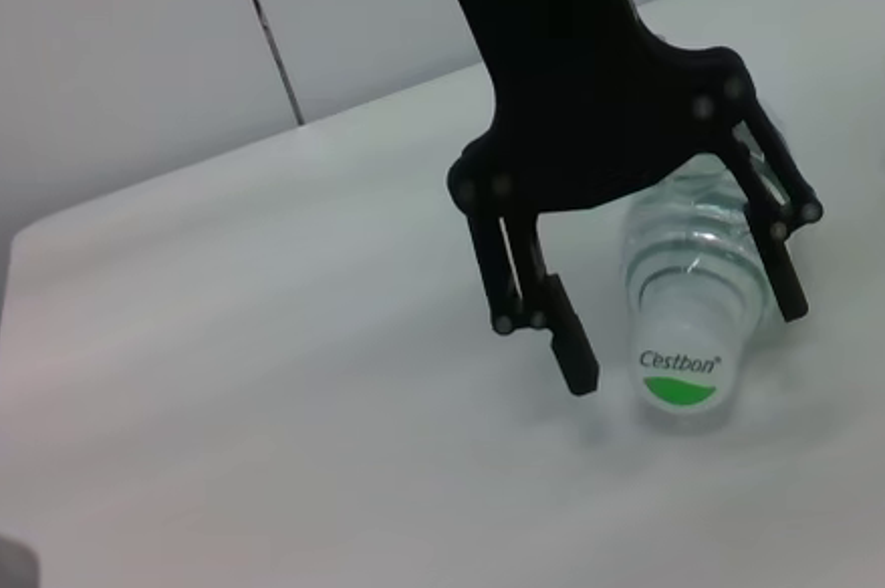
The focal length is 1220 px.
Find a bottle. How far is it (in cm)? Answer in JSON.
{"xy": [700, 297], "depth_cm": 37.2}
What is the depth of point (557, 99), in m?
0.333
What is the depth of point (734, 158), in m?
0.345
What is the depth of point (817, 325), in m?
0.428
